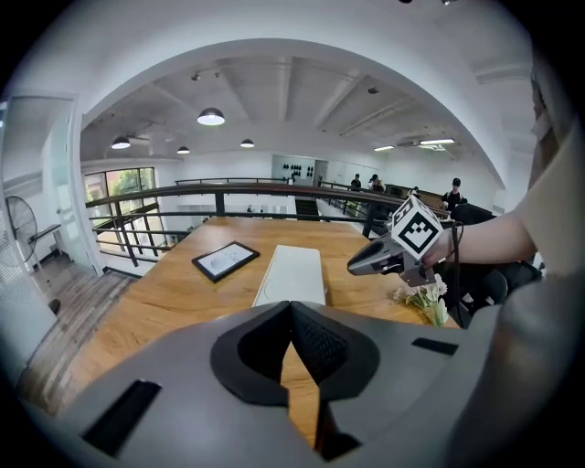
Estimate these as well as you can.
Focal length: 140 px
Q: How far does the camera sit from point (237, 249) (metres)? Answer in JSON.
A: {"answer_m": 0.517}
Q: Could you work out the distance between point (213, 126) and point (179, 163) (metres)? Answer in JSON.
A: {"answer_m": 2.594}
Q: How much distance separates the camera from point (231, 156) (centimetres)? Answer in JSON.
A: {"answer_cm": 555.9}
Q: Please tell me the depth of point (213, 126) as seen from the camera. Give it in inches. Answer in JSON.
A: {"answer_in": 175.3}
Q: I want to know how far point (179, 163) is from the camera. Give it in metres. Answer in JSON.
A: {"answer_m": 5.272}
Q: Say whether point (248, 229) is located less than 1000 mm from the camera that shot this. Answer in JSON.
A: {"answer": true}
